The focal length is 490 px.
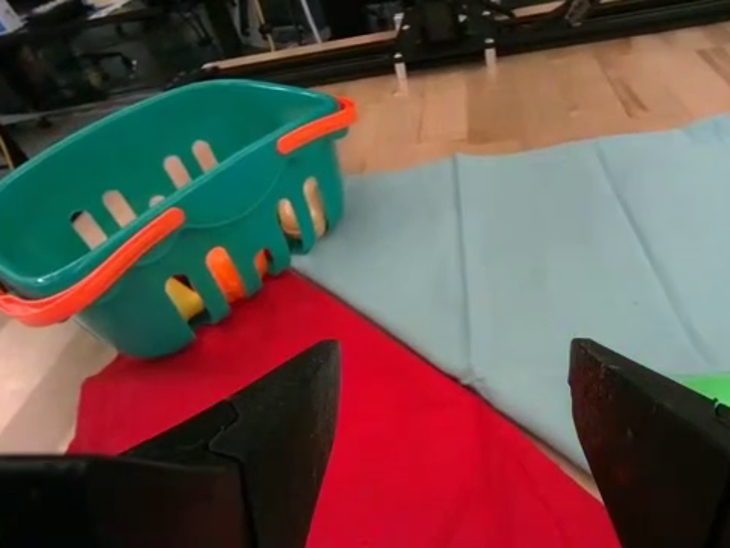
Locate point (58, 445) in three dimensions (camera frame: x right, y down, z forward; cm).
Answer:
(-17.2, 9.7, 29.2)

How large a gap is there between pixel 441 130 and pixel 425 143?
28mm

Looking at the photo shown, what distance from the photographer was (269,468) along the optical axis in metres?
0.068

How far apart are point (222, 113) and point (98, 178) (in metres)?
0.105

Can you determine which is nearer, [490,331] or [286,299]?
[490,331]

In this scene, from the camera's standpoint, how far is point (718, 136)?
349mm

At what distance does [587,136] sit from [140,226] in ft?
1.131

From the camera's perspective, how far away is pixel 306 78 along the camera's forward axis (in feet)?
2.072

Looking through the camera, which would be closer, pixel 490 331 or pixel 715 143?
pixel 490 331

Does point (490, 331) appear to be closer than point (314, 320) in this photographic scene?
Yes

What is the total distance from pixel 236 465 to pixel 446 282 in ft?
0.839

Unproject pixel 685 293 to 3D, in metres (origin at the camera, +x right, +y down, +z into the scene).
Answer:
(0.176, 0.010, 0.254)

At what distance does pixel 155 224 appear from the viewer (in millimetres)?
255

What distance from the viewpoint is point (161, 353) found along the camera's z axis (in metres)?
0.307

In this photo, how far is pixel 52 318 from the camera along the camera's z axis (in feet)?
0.804

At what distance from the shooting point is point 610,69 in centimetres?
48.3

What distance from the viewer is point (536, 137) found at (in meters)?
0.417
